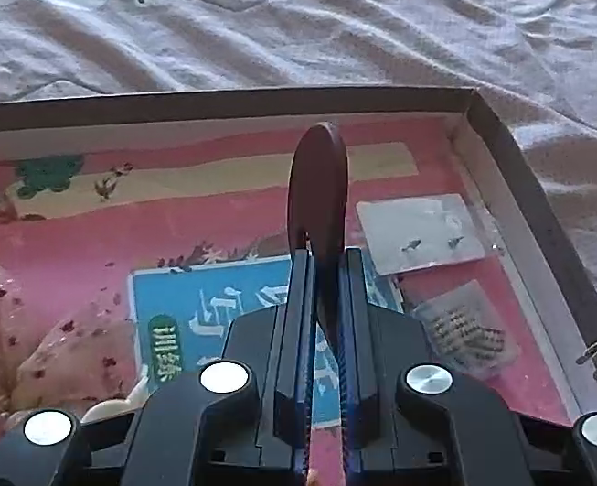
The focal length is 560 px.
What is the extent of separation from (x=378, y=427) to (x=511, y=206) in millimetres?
246

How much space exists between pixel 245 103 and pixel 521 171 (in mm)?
153

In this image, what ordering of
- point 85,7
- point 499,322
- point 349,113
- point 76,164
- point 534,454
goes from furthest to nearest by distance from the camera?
point 85,7
point 349,113
point 76,164
point 499,322
point 534,454

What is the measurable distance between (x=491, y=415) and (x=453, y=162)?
0.269m

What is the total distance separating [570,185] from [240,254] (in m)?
0.206

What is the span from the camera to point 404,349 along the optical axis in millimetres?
93

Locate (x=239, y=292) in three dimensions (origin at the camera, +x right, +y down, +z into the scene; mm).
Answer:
(-27, 23, 255)

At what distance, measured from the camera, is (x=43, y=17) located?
0.328 metres

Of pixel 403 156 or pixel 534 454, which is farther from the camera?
pixel 403 156

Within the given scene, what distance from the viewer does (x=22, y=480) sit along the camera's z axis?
0.060 metres

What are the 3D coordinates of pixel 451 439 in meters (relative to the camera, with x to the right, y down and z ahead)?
(0.020, 0.028, 0.072)

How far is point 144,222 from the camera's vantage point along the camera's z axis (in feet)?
0.872

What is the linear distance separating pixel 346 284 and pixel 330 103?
0.204 metres

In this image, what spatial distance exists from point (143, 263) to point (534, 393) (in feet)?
0.643

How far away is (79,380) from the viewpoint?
0.633 feet

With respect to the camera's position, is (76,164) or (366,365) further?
(76,164)

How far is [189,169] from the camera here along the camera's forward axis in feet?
0.943

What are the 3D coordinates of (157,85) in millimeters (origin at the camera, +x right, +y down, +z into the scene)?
(-83, -90, 314)

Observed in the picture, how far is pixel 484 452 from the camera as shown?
68mm

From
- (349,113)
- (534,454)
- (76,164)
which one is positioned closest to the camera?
(534,454)

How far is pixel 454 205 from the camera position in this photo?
0.293 m

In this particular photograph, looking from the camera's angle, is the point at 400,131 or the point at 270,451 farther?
the point at 400,131

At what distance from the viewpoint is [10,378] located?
0.191 meters
